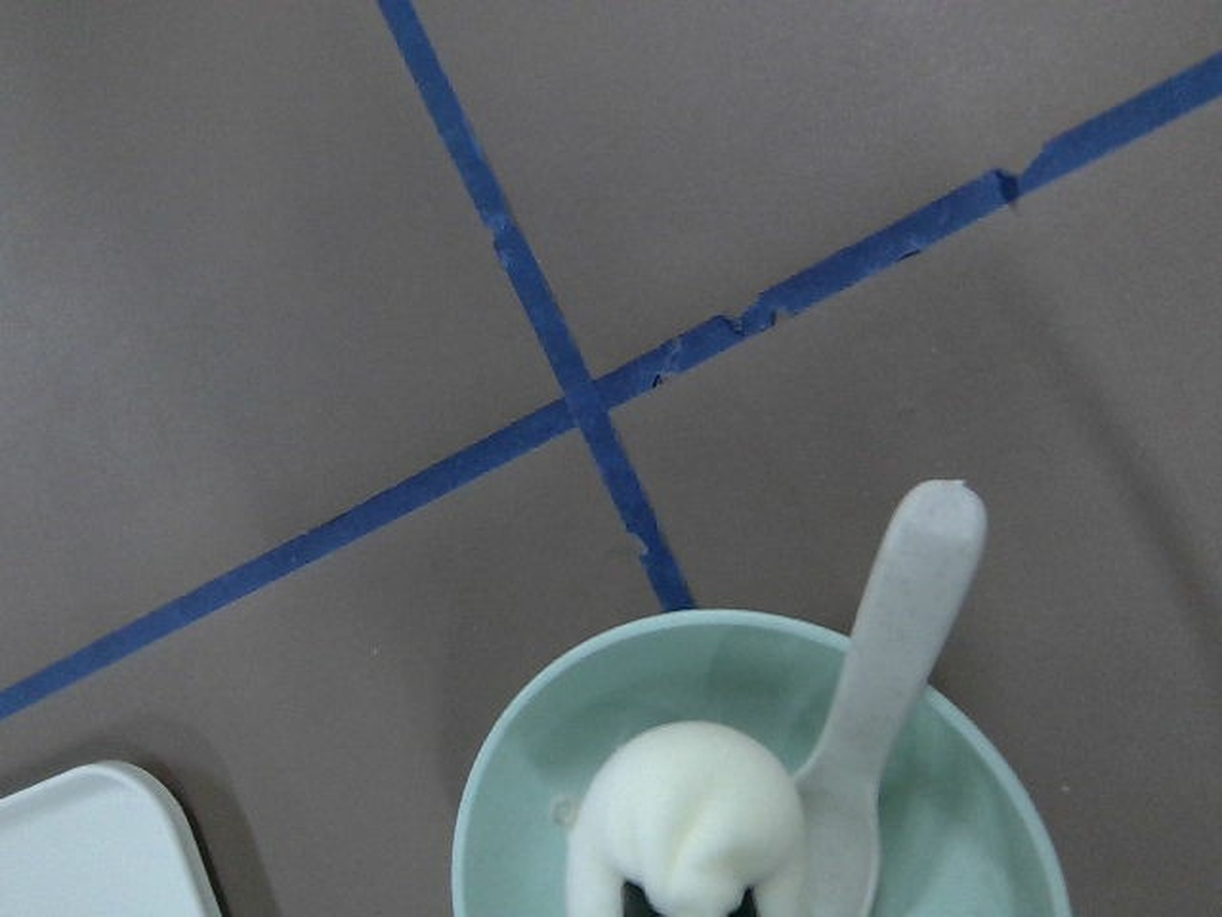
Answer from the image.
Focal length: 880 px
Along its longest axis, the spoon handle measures 3.1 inches.
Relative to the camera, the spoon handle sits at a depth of 8.1 inches.
